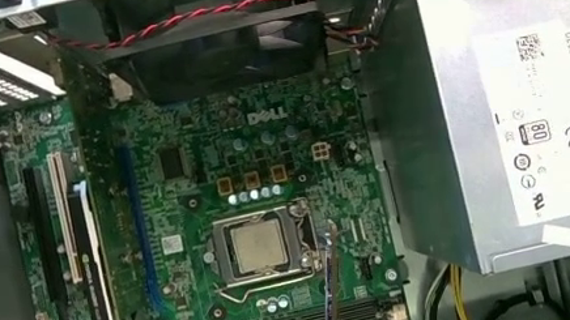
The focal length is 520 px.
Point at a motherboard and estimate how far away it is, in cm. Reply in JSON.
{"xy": [181, 225], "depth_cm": 34.6}
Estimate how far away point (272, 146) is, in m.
0.35
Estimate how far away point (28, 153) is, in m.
0.35
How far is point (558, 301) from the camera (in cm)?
35.6
